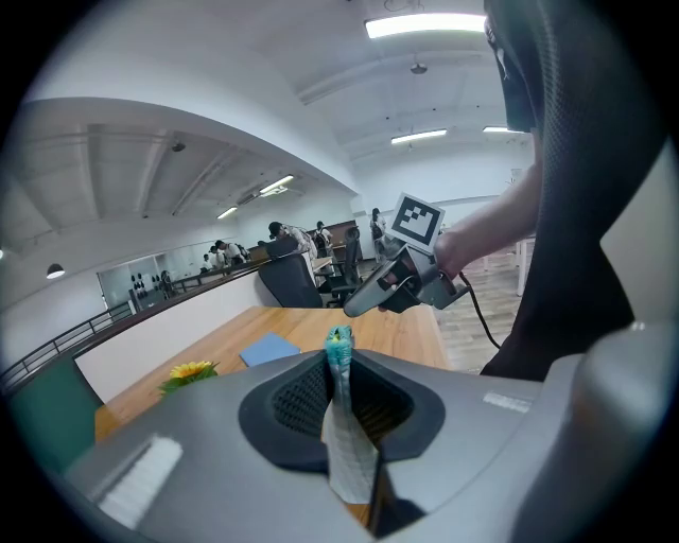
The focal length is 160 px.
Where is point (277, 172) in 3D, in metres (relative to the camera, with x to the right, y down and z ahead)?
(-1.744, -2.752, 3.944)

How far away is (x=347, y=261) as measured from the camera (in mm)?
1937

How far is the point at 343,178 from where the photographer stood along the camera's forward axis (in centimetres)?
318.3

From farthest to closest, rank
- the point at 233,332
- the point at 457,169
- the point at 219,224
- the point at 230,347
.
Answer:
1. the point at 219,224
2. the point at 457,169
3. the point at 233,332
4. the point at 230,347

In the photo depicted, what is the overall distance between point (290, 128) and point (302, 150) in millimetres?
326

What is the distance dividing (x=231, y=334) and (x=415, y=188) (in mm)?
4775

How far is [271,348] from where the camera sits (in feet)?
1.634

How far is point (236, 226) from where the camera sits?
17.911 ft

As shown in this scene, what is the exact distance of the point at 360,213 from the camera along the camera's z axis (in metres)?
4.444

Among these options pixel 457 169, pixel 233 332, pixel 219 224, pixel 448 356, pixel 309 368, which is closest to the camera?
pixel 309 368

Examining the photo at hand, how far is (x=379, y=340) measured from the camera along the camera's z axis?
0.460 meters

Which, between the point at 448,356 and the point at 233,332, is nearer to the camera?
the point at 448,356

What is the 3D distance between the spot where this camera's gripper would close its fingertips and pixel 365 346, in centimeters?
38.7

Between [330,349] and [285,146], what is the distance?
2.079 m

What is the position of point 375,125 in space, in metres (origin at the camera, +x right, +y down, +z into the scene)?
(0.791, -3.210, 2.803)

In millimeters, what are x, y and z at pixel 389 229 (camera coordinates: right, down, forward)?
(65, -52, 197)

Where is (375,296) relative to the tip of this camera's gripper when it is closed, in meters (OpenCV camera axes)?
(0.042, -0.016, 0.111)

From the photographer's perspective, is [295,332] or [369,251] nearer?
[295,332]

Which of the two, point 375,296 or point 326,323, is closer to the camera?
point 375,296

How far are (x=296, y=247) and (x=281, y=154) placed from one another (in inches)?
47.44

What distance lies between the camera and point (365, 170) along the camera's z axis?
4.050m

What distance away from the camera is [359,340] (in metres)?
0.480

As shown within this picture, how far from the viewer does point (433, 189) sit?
3.632m

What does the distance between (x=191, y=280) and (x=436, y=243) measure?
474.5cm

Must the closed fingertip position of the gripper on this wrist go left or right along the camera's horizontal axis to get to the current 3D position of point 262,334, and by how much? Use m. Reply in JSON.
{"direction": "left", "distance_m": 0.329}

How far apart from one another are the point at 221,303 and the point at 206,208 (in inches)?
238.41

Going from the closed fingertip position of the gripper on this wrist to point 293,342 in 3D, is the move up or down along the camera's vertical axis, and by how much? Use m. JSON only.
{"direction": "down", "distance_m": 0.205}
